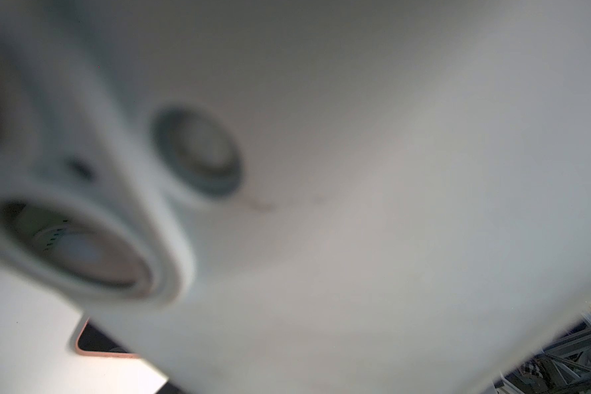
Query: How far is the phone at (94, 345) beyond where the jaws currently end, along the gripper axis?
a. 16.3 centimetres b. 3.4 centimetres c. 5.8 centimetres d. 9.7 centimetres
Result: d.
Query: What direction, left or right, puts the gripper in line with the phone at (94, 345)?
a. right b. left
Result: b.
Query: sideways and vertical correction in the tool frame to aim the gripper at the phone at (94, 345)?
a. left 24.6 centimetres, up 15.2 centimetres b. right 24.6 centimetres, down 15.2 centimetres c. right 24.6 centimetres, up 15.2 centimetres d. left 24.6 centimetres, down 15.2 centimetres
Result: d.
